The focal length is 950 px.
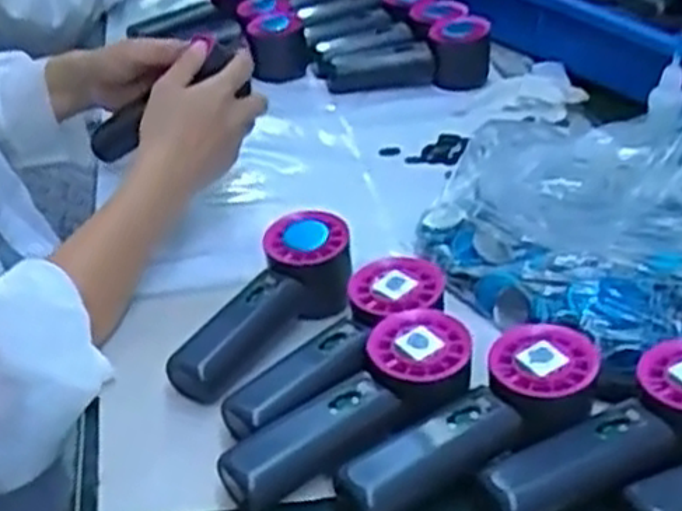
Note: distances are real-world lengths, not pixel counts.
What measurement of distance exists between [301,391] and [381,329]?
0.060 meters

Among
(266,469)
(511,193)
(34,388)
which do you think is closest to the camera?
(266,469)

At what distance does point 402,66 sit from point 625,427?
537mm

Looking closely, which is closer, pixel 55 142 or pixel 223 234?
pixel 223 234

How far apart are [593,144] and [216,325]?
13.34 inches

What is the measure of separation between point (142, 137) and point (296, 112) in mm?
260

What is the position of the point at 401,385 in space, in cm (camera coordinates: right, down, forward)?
(3.3, 7.2, 52.4)

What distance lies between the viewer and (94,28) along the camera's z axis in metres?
1.166

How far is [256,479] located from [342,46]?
65.5 centimetres

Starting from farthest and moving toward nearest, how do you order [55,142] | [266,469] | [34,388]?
[55,142] > [34,388] > [266,469]

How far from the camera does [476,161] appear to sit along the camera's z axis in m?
0.726

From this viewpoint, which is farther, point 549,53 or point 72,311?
point 549,53

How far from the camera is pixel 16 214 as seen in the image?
822mm

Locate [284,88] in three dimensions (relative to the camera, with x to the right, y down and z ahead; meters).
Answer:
(-0.059, -0.171, 0.993)

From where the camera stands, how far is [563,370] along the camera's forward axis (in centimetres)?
51.7

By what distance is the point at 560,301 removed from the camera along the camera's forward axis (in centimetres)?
60.9

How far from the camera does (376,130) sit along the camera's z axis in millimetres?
897

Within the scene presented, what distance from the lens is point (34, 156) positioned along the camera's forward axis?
0.843 m

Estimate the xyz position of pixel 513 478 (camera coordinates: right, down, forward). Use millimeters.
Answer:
(86, 112, 483)

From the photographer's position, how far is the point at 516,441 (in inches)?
19.96

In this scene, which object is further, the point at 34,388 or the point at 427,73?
the point at 427,73

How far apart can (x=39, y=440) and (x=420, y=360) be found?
236mm

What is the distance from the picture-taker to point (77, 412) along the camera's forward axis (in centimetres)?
56.5
